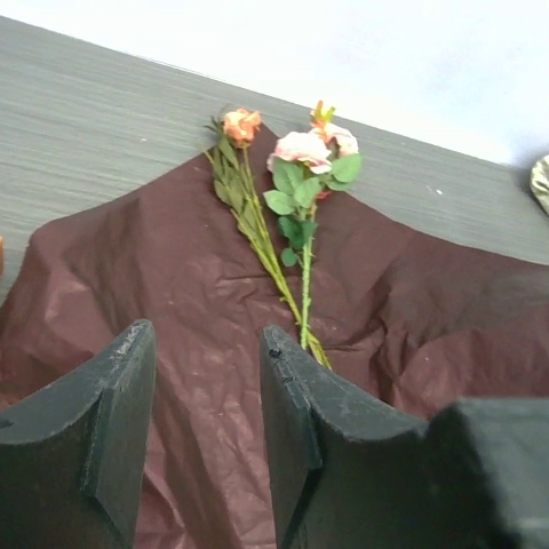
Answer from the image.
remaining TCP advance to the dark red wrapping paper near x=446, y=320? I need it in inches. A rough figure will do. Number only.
8
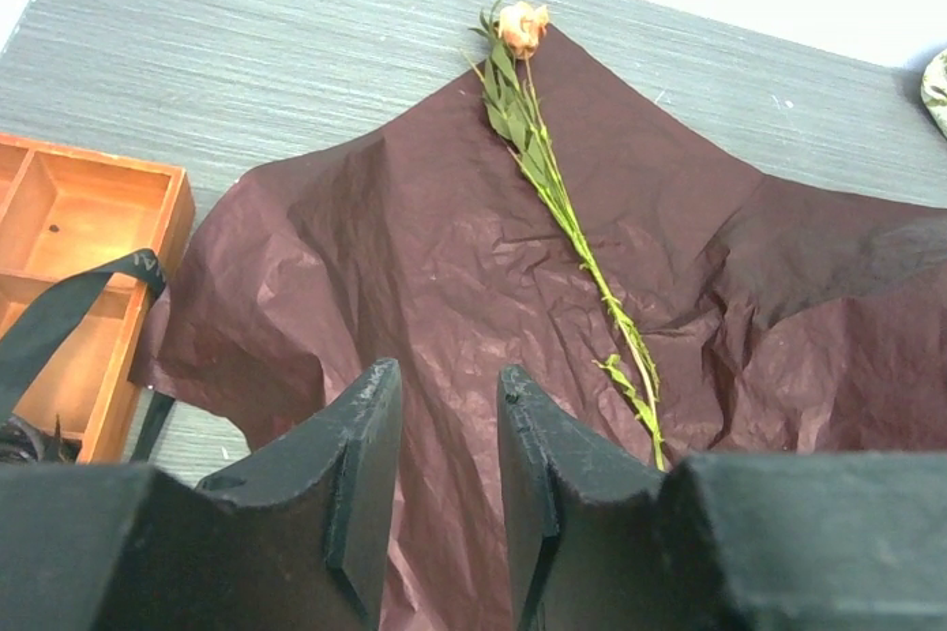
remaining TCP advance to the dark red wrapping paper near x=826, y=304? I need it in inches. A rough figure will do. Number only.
7
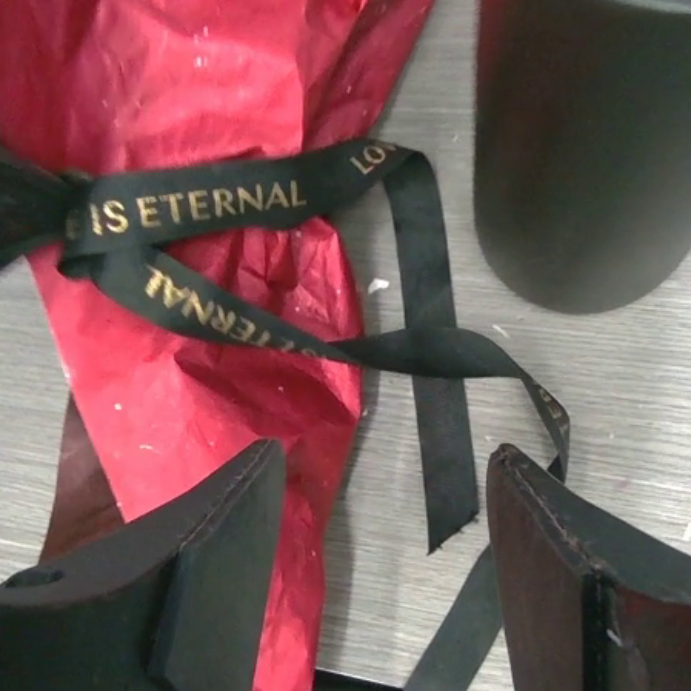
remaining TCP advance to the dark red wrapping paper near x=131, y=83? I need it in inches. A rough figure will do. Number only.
6
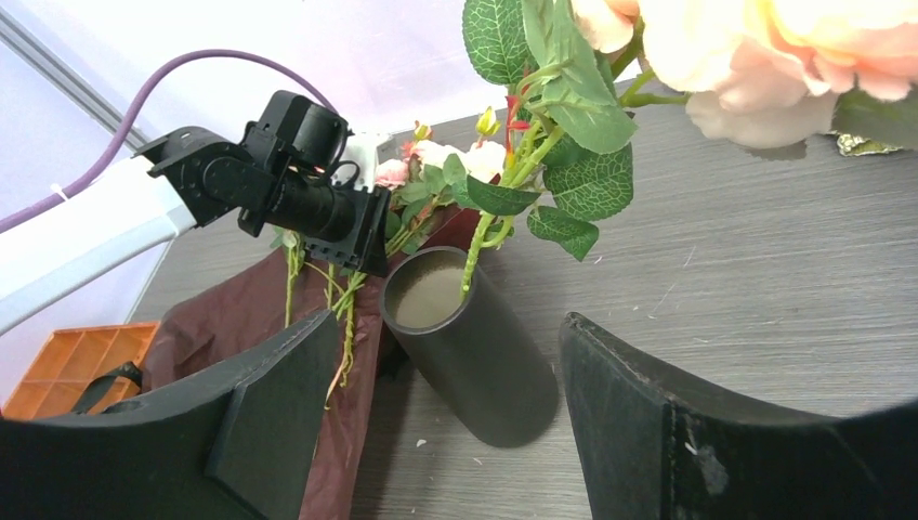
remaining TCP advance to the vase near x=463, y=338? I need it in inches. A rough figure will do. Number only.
3
